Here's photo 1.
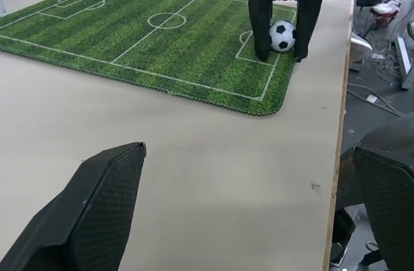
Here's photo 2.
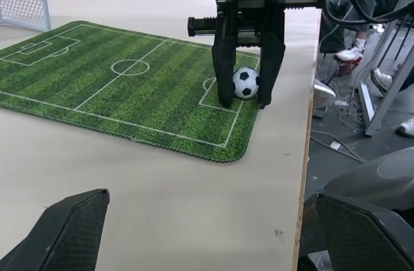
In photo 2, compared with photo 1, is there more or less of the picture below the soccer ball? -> less
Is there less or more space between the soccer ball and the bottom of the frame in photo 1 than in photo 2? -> more
